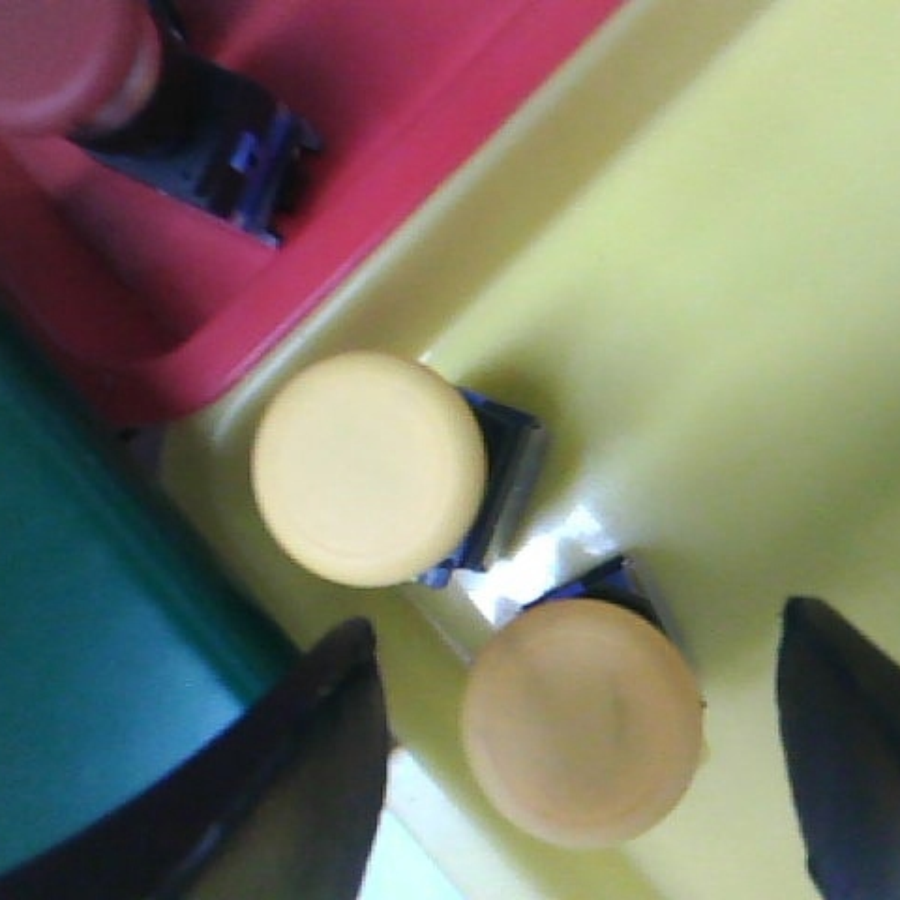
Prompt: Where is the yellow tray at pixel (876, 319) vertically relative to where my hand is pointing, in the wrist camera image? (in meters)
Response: 0.021 up

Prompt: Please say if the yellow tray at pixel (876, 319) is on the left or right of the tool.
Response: right

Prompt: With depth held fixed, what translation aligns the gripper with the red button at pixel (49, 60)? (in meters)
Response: 0.088 to the left, 0.074 up

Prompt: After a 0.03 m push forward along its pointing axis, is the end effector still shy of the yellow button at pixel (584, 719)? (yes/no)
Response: no

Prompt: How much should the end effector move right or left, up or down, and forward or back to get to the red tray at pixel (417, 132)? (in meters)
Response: 0.034 to the left, 0.062 up, 0.105 forward

